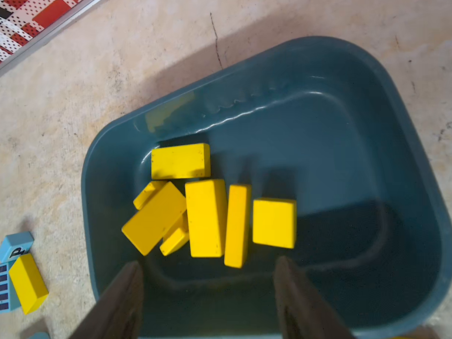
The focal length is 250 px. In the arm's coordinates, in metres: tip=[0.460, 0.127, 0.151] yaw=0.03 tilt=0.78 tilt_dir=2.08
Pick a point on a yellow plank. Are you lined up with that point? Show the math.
Yellow plank: at (184, 161)
Where the gripper would land if lowered straight down: (263, 240)
Gap right in the image ≈ -0.075 m
Gap up in the image ≈ 0.061 m
Image right, in the arm's axes = (cos(yaw), sin(yaw)) = (cos(0.03), sin(0.03)) = (1.000, 0.030)
Image up, in the arm's axes = (-sin(yaw), cos(yaw)) = (-0.030, 1.000)
Move = gap right * image right + gap up * image up = -0.075 * (1.000, 0.030) + 0.061 * (-0.030, 1.000) = (-0.077, 0.059) m
New position = tip + move = (0.460, 0.127) + (-0.077, 0.059) = (0.383, 0.186) m
Distance to move = sqrt((-0.077)^2 + 0.059^2) = 0.097 m
Lined up (within 0.02 m)? 0.097 >= 0.02, so no
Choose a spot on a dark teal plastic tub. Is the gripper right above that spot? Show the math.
Dark teal plastic tub: at (300, 118)
Where the gripper would land if lowered straight down: (263, 240)
Gap right in the image ≈ 0.031 m
Gap up in the image ≈ 0.092 m
Image right, in the arm's axes = (cos(yaw), sin(yaw)) = (cos(0.03), sin(0.03)) = (1.000, 0.030)
Image up, in the arm's axes = (-sin(yaw), cos(yaw)) = (-0.030, 1.000)
Move = gap right * image right + gap up * image up = 0.031 * (1.000, 0.030) + 0.092 * (-0.030, 1.000) = (0.028, 0.093) m
New position = tip + move = (0.460, 0.127) + (0.028, 0.093) = (0.488, 0.220) m
Distance to move = sqrt(0.028^2 + 0.093^2) = 0.097 m
Lined up (within 0.02 m)? 0.097 >= 0.02, so no
